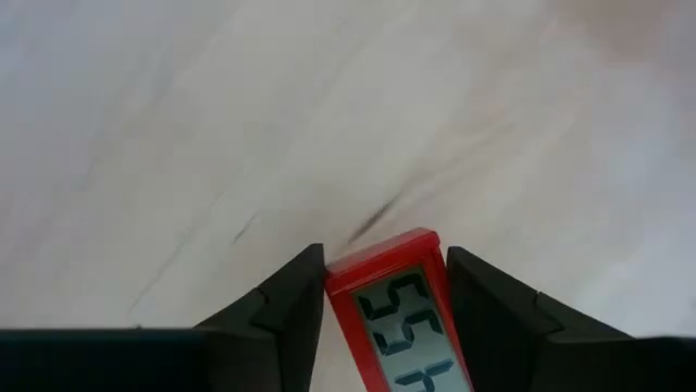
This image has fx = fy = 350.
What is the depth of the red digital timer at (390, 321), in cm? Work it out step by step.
Physical span ≈ 3.1 cm
Edge pixels: (342, 333), (452, 308)
Span in the image = √((452 - 342)² + (333 - 308)²) = 113 px
Distance = focal length · physical span / span in the image = 350 · 3.1 / 113 = 9.6 cm
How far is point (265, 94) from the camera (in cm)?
14.0
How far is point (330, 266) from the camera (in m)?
0.113
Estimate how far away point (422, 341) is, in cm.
9.6
